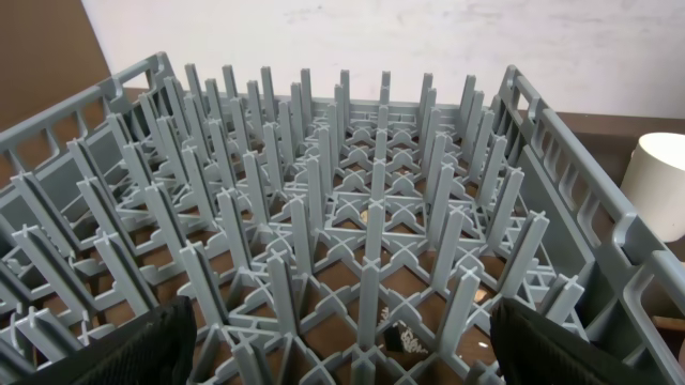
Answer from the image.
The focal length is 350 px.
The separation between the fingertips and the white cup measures 33.5 cm.
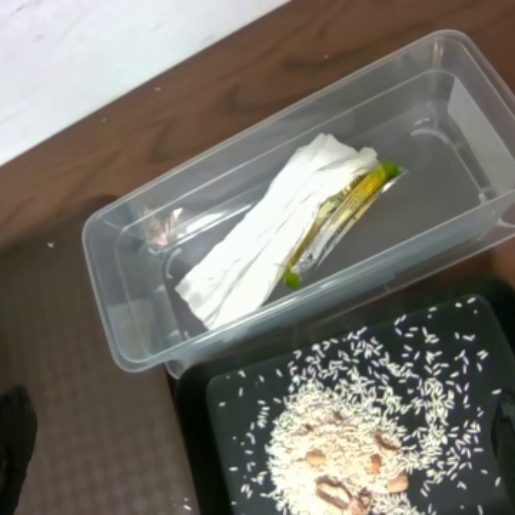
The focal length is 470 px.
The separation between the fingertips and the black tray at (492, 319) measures 31.8 cm.
